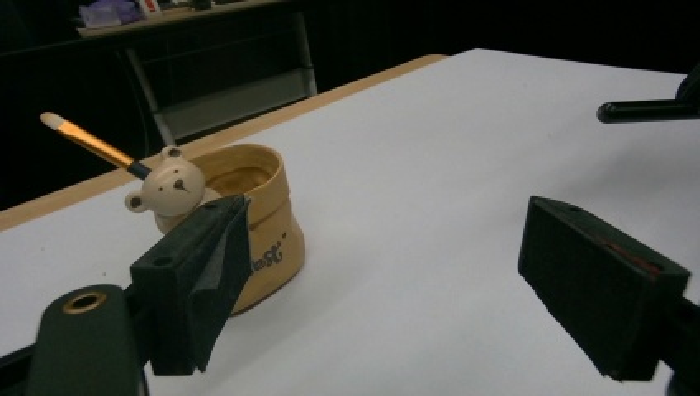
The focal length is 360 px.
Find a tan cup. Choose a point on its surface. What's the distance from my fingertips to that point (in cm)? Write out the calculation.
Where the fingertips would meet: at (381, 222), depth ≈ 11.4 cm
Tan cup: at (241, 169), depth ≈ 24.0 cm
Forward = object depth - fingertip depth = 24.0 - 11.4 = 12.6 cm
Right of the fingertips ≈ -8.3 cm
Down from the fingertips ≈ -2.7 cm
Total distance = √(forward² + right² + down²) = √(12.6² + (-8.3)² + (-2.7)²) = 15.3 cm
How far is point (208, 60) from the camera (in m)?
1.599
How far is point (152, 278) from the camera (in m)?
0.064
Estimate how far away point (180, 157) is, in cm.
17.3
